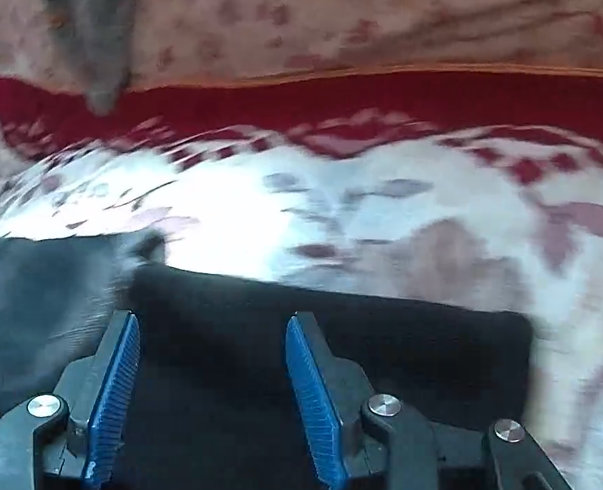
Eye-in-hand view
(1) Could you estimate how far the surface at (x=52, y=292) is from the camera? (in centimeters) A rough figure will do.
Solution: 26 centimeters
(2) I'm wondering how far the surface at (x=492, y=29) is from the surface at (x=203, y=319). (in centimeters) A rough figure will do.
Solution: 33 centimeters
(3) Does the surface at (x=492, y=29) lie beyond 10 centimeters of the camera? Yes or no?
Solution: yes
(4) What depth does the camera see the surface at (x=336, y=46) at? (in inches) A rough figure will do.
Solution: 15 inches
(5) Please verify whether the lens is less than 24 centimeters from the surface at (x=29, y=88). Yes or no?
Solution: no
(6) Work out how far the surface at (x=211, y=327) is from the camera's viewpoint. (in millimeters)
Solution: 177 millimeters
